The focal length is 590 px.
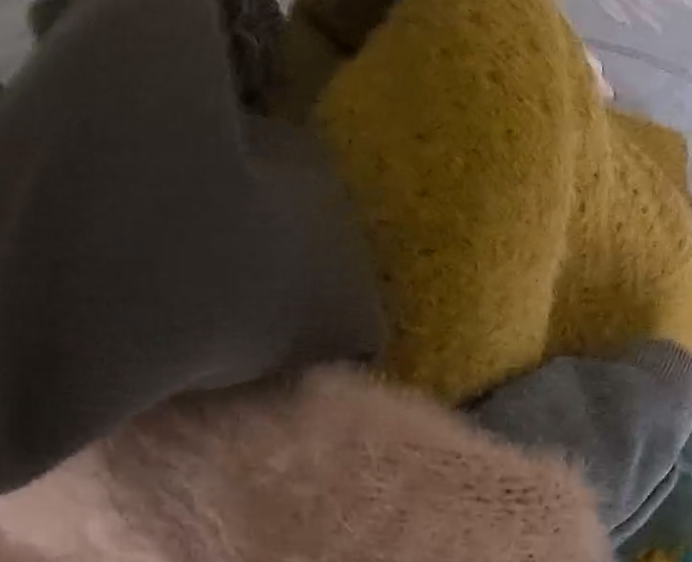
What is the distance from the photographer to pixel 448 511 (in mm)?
85

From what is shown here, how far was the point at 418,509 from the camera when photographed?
8.6cm

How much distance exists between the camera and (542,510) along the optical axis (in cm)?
8.3

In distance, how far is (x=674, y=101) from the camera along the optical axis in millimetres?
382
